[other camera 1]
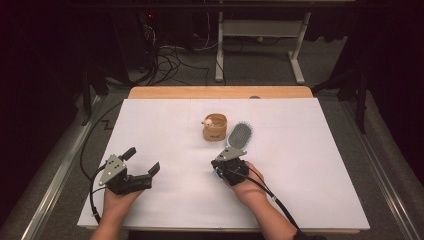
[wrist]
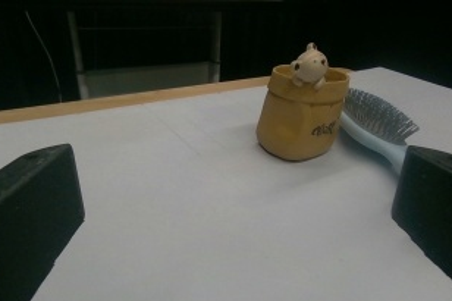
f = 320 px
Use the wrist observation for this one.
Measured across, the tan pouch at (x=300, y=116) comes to 7.3 cm.
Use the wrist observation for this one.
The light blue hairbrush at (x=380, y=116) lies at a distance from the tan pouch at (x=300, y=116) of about 11.2 cm.
